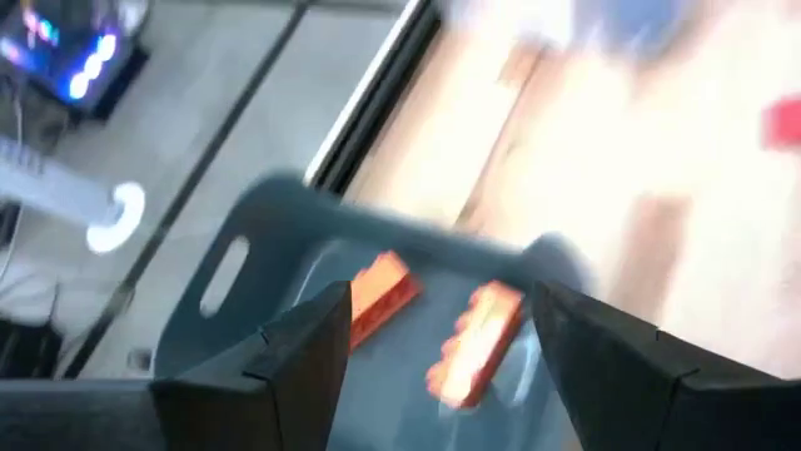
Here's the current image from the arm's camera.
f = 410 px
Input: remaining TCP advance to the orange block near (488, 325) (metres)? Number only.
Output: 0.087
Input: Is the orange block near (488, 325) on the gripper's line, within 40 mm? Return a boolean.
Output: False
